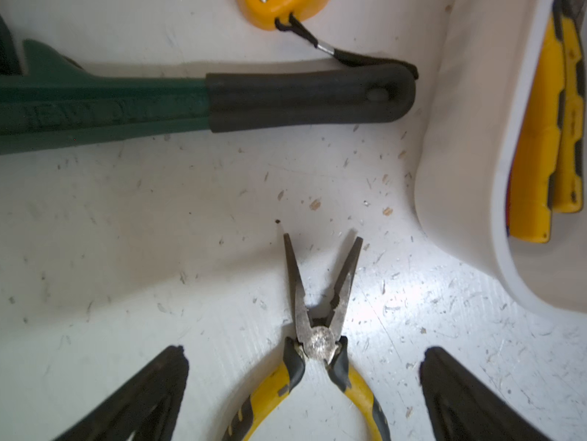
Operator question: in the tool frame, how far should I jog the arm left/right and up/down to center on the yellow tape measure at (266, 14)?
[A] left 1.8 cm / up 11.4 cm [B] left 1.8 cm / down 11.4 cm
[A]
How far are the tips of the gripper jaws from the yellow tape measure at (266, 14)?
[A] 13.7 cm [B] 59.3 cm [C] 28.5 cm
[A]
